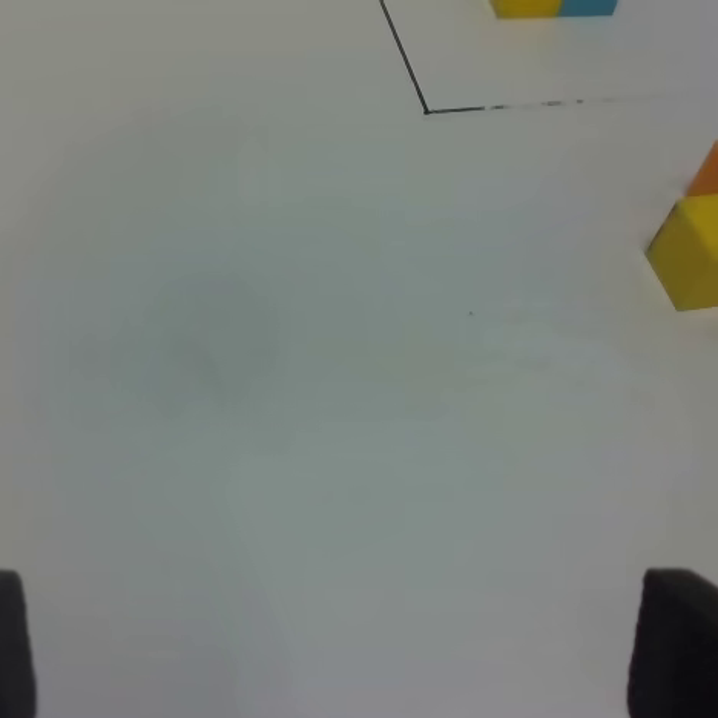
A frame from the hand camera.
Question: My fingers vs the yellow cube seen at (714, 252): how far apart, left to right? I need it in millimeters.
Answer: About 183 mm to the right, I think.

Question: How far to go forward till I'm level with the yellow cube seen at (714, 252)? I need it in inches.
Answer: Something like 12.6 in.

